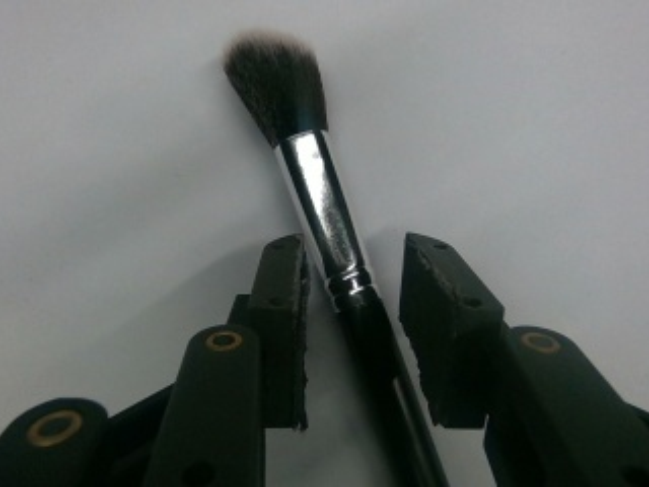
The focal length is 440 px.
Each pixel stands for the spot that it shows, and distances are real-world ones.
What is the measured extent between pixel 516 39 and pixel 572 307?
0.080 m

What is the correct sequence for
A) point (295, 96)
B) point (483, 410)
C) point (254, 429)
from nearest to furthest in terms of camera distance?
1. point (254, 429)
2. point (483, 410)
3. point (295, 96)

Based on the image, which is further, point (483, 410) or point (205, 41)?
point (205, 41)

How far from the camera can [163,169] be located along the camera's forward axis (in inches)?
4.87

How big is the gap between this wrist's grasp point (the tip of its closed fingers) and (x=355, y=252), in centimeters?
1.9

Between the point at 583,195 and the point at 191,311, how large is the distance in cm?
11.2

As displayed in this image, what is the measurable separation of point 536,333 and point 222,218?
0.083 m

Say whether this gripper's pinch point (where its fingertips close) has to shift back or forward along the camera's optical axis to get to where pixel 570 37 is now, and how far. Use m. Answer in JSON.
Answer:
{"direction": "forward", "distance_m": 0.018}

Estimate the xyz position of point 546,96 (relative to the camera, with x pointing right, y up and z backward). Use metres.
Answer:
(0.064, 0.043, -0.128)

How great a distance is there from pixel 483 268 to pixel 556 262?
20 mm

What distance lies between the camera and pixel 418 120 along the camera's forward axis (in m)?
0.127

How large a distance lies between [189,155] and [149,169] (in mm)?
12

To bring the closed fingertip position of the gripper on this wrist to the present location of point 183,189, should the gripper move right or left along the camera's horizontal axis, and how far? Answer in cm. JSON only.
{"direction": "left", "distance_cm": 4.7}

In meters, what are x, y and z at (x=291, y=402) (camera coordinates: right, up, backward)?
(-0.006, -0.026, -0.073)

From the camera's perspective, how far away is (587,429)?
5.2cm

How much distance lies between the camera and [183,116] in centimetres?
12.7

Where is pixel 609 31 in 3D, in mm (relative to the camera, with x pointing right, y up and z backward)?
(85, 63, -132)

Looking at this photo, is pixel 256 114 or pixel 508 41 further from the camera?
pixel 508 41

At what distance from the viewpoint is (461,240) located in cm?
12.0

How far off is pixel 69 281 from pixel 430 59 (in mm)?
120

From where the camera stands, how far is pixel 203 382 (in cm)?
6.0

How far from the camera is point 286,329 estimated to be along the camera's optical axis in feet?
0.238

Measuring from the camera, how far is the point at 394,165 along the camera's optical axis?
0.124m

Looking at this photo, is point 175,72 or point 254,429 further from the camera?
point 175,72

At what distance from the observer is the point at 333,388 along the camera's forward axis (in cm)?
10.8

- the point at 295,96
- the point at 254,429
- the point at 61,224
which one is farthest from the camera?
the point at 61,224

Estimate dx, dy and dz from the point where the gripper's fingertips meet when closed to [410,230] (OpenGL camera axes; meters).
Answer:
(0.016, 0.011, -0.007)
